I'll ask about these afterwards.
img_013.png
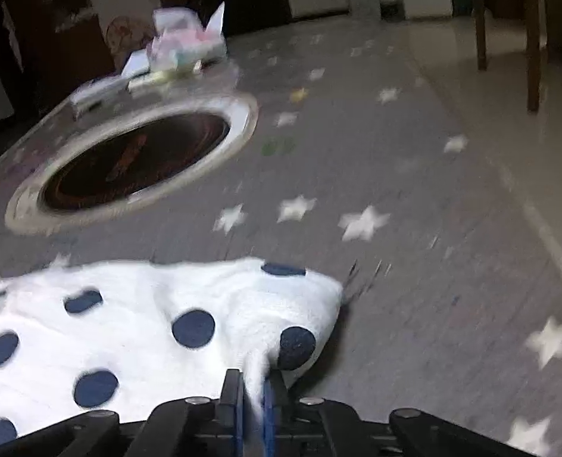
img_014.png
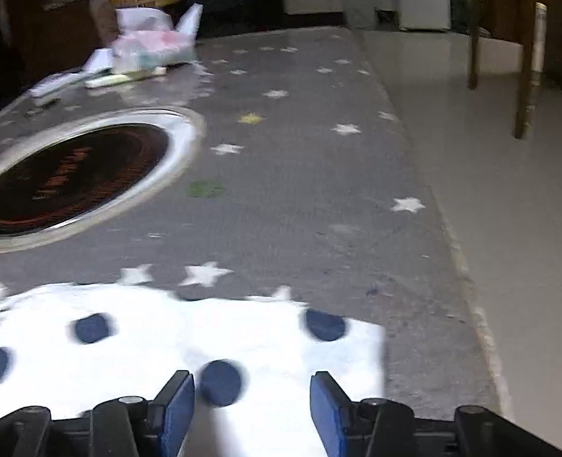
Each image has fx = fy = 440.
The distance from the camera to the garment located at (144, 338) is 17 cm.
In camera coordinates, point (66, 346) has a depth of 17 cm.
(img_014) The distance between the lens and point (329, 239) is 28 cm.
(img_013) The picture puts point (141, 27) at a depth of 379 cm.
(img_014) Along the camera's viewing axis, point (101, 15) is 364 cm out.
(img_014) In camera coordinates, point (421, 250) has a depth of 26 cm.
